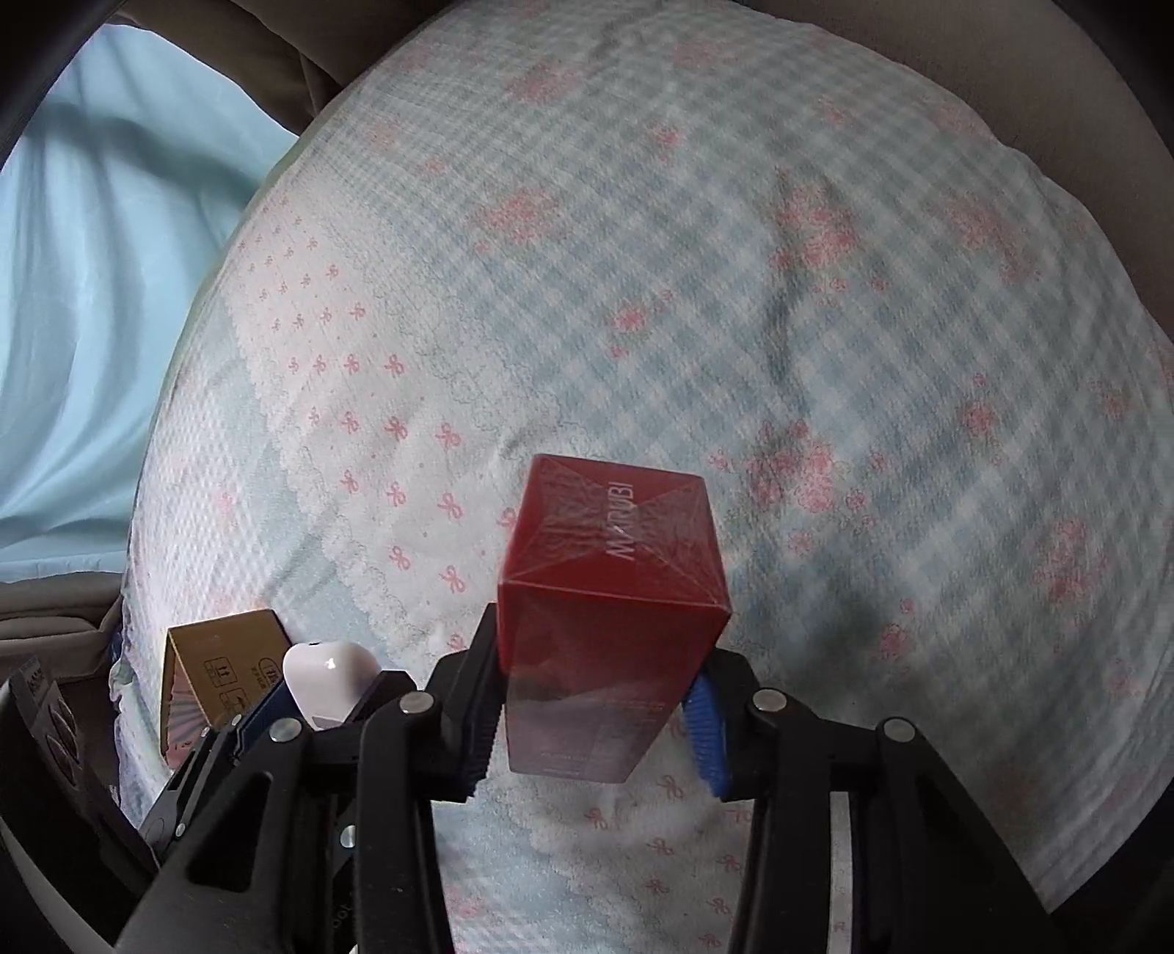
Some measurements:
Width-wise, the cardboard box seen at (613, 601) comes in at 4.3 cm.
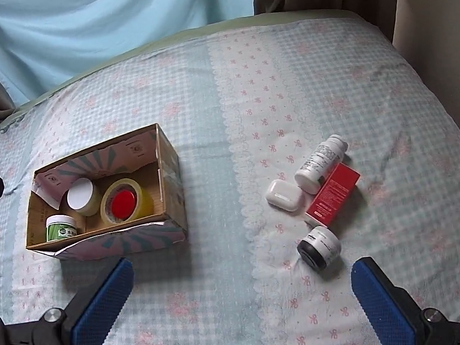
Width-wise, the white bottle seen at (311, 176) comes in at 4.0 cm.
